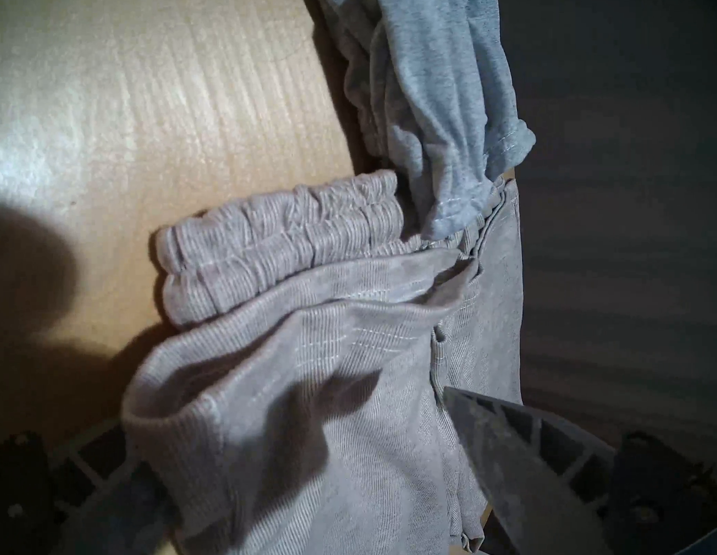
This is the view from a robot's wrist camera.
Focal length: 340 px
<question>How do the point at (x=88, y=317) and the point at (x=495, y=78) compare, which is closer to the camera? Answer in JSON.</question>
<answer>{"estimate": "point at (x=88, y=317)"}</answer>
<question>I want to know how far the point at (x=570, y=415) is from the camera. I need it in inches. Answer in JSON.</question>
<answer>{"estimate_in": 44.3}</answer>
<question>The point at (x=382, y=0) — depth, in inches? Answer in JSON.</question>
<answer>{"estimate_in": 4.3}</answer>
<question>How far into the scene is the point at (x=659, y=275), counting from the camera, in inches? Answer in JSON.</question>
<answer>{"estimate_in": 30.1}</answer>
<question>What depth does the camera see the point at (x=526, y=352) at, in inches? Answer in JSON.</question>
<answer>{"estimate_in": 43.4}</answer>
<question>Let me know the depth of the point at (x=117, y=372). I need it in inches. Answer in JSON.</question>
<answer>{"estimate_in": 3.3}</answer>
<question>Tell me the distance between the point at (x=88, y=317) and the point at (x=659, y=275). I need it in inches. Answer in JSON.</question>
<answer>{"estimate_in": 42.7}</answer>
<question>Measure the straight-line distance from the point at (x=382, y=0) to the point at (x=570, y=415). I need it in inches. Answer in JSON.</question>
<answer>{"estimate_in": 55.2}</answer>
